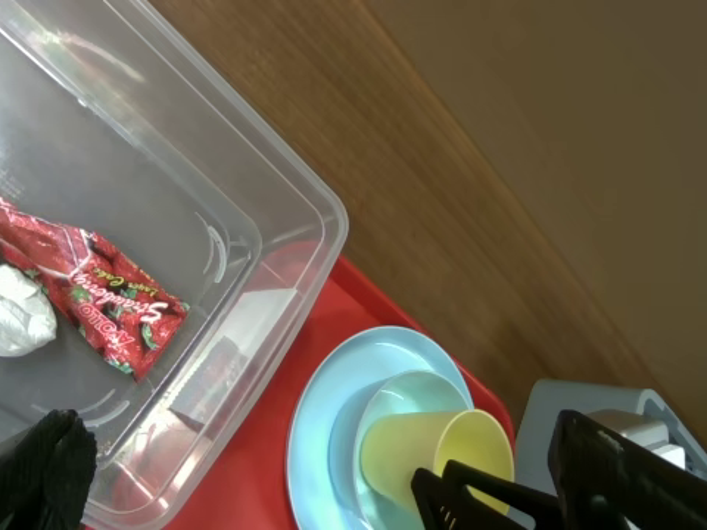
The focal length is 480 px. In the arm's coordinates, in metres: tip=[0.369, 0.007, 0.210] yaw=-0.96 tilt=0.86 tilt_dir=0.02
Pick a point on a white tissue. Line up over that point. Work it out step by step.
White tissue: at (5, 317)
Spot straight below the gripper: (113, 396)
Error right in the picture ≈ -0.058 m
Error up in the picture ≈ 0.039 m
Picture right, in the arm's axes = (cos(yaw), sin(yaw)) = (cos(-0.96), sin(-0.96)) = (0.574, -0.819)
Picture up, in the arm's axes = (-sin(yaw), cos(yaw)) = (0.819, 0.574)
Move = error right * picture right + error up * picture up = -0.058 * (0.574, -0.819) + 0.039 * (0.819, 0.574) = (-0.001, 0.070) m
New position = tip + move = (0.369, 0.007) + (-0.001, 0.070) = (0.368, 0.077) m
Length of the move = sqrt((-0.001)^2 + 0.070^2) = 0.070 m
Lined up before moving (within 0.02 m)? 0.070 >= 0.02, so no
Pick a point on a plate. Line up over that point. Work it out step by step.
Plate: at (388, 351)
Spot straight below the gripper: (113, 396)
Error right in the picture ≈ 0.202 m
Error up in the picture ≈ 0.033 m
Picture right, in the arm's axes = (cos(yaw), sin(yaw)) = (cos(-0.96), sin(-0.96)) = (0.574, -0.819)
Picture up, in the arm's axes = (-sin(yaw), cos(yaw)) = (0.819, 0.574)
Move = error right * picture right + error up * picture up = 0.202 * (0.574, -0.819) + 0.033 * (0.819, 0.574) = (0.143, -0.146) m
New position = tip + move = (0.369, 0.007) + (0.143, -0.146) = (0.512, -0.139) m
Length of the move = sqrt(0.143^2 + (-0.146)^2) = 0.204 m
Lined up before moving (within 0.02 m)? 0.204 >= 0.02, so no
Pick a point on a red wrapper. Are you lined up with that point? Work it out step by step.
Red wrapper: at (106, 295)
Spot straight below the gripper: (113, 396)
Error right in the picture ≈ -0.011 m
Error up in the picture ≈ 0.057 m
Picture right, in the arm's axes = (cos(yaw), sin(yaw)) = (cos(-0.96), sin(-0.96)) = (0.574, -0.819)
Picture up, in the arm's axes = (-sin(yaw), cos(yaw)) = (0.819, 0.574)
Move = error right * picture right + error up * picture up = -0.011 * (0.574, -0.819) + 0.057 * (0.819, 0.574) = (0.040, 0.042) m
New position = tip + move = (0.369, 0.007) + (0.040, 0.042) = (0.409, 0.049) m
Length of the move = sqrt(0.040^2 + 0.042^2) = 0.058 m
Lined up (within 0.02 m)? 0.058 >= 0.02, so no
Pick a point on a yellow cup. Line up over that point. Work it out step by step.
Yellow cup: at (417, 440)
Spot straight below the gripper: (113, 396)
Error right in the picture ≈ 0.162 m
Error up in the picture ≈ -0.025 m
Picture right, in the arm's axes = (cos(yaw), sin(yaw)) = (cos(-0.96), sin(-0.96)) = (0.574, -0.819)
Picture up, in the arm's axes = (-sin(yaw), cos(yaw)) = (0.819, 0.574)
Move = error right * picture right + error up * picture up = 0.162 * (0.574, -0.819) + (-0.025) * (0.819, 0.574) = (0.073, -0.147) m
New position = tip + move = (0.369, 0.007) + (0.073, -0.147) = (0.442, -0.140) m
Length of the move = sqrt(0.073^2 + (-0.147)^2) = 0.164 m
Lined up before moving (within 0.02 m)? 0.164 >= 0.02, so no
